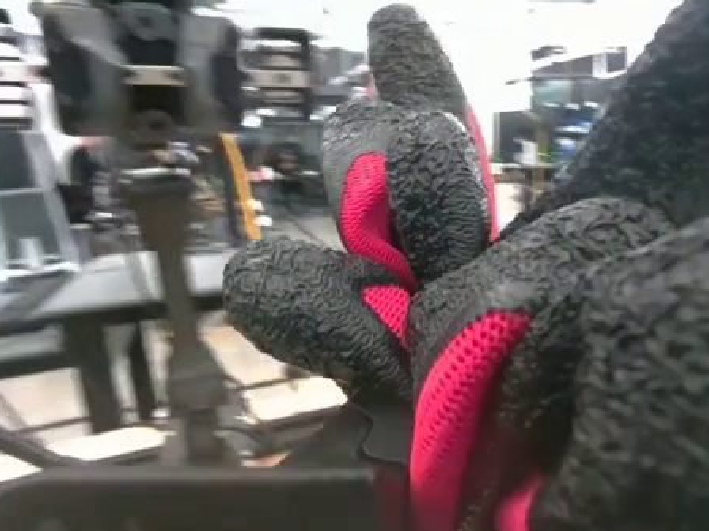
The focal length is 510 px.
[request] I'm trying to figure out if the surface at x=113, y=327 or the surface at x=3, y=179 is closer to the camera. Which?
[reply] surface at x=113, y=327
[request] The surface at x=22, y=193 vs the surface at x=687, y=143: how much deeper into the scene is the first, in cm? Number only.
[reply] 410.4
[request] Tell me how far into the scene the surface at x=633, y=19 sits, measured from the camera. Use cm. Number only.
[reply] 437.1
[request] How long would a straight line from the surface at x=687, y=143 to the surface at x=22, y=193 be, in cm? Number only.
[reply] 489.0
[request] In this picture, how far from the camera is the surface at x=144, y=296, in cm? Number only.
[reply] 116.1
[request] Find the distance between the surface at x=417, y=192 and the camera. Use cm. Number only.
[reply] 8.1
